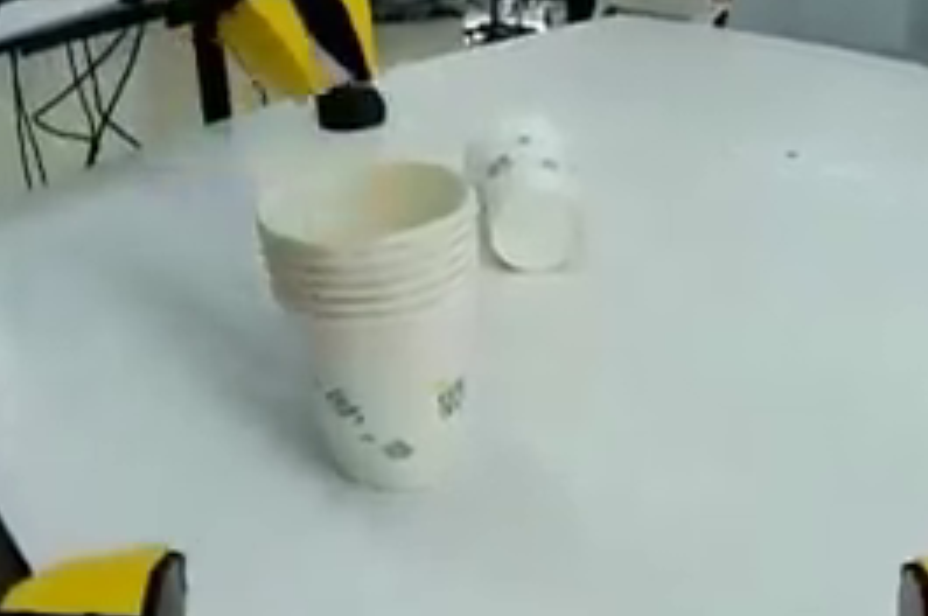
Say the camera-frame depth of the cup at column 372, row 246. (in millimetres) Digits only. 211
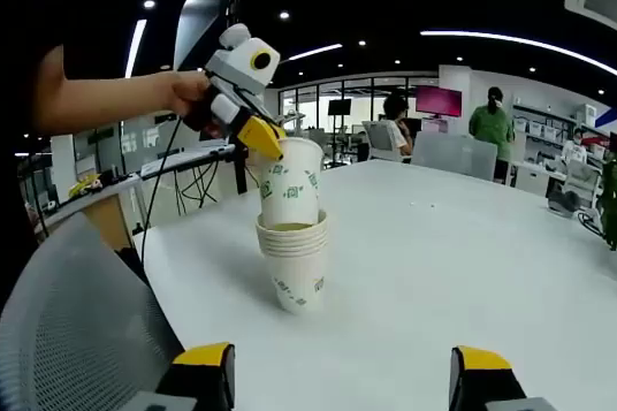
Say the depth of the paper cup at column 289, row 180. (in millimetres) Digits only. 216
